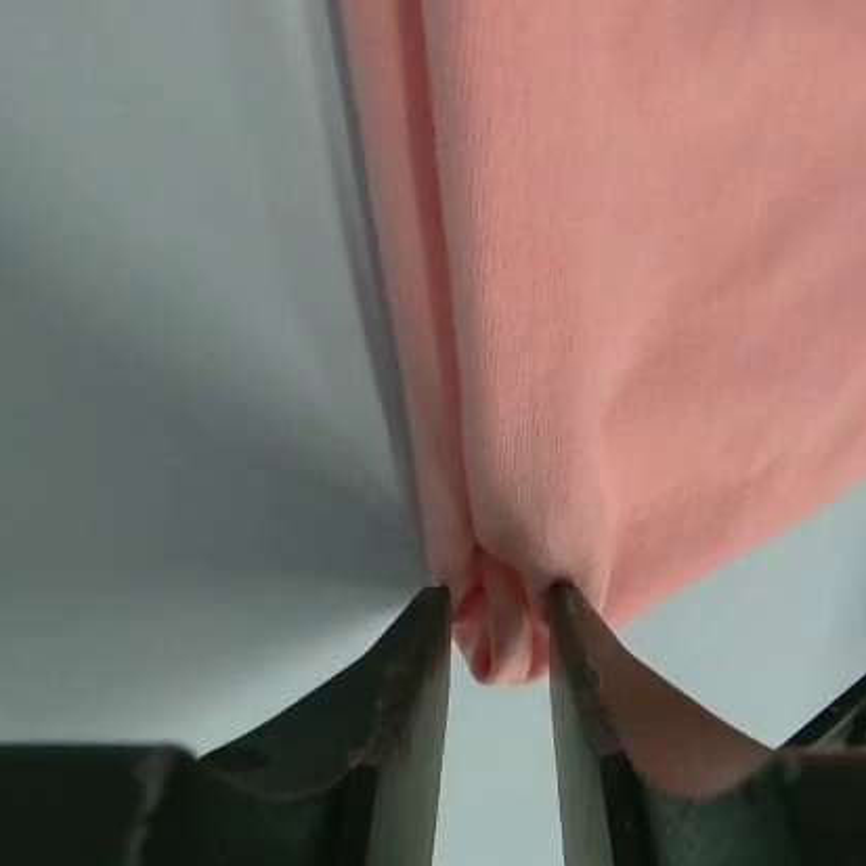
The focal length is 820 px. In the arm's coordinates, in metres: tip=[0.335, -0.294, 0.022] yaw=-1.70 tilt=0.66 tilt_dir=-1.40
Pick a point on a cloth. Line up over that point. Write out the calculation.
Cloth: at (716, 252)
Spot straight below the gripper: (496, 607)
Error right in the image ≈ 0.053 m
Error up in the image ≈ 0.052 m
Image right, in the arm's axes = (cos(yaw), sin(yaw)) = (cos(-1.70), sin(-1.70)) = (-0.129, -0.992)
Image up, in the arm's axes = (-sin(yaw), cos(yaw)) = (0.992, -0.129)
Move = error right × image right + error up × image up = 0.053 × (-0.129, -0.992) + 0.052 × (0.992, -0.129) = (0.045, -0.059) m
Goal = tip + move = (0.335, -0.294) + (0.045, -0.059) = (0.380, -0.353) m
Distance to move = √(0.045² + (-0.059)²) = 0.074 m
Lined up to begin with (within 0.02 m)? 0.074 ≥ 0.02, so no
